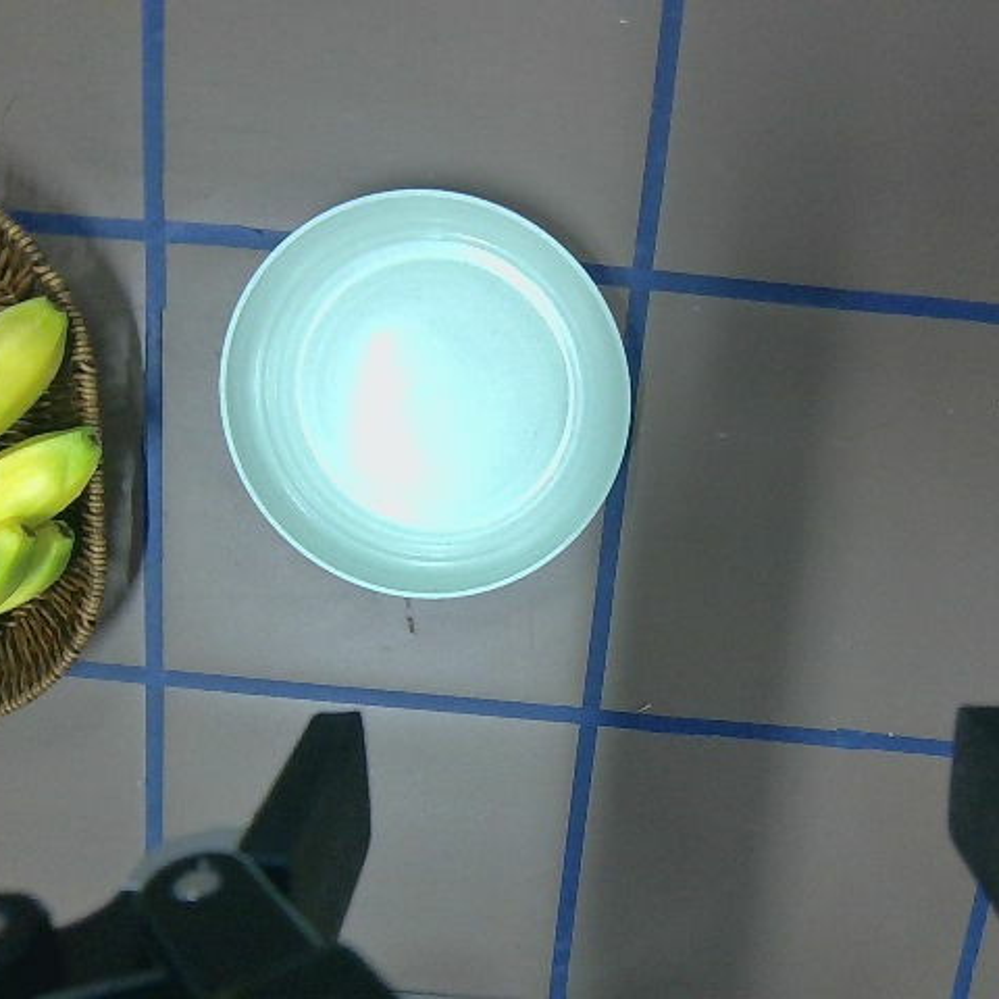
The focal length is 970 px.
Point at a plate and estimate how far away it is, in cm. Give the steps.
Pixel: (425, 383)
Edges: (221, 393), (629, 393)
Size in the image = 629 - 221 = 408 px
Real size: about 19.4 cm
Distance from the camera = focal length * real size / size in the image = 970 * 19.4 / 408 = 46.1 cm
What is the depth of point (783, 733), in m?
0.53
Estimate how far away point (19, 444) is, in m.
0.44
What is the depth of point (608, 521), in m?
0.50
